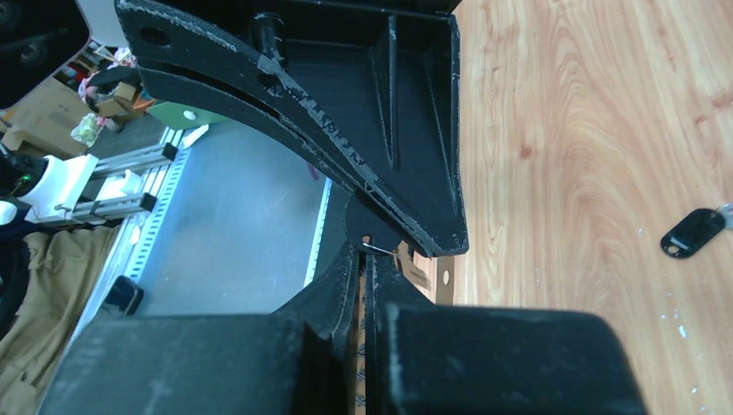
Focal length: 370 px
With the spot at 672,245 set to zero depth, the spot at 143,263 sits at 32 cm.
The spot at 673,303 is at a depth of 27 cm.
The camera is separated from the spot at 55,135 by 306 cm.
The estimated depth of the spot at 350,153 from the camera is 11 cm.
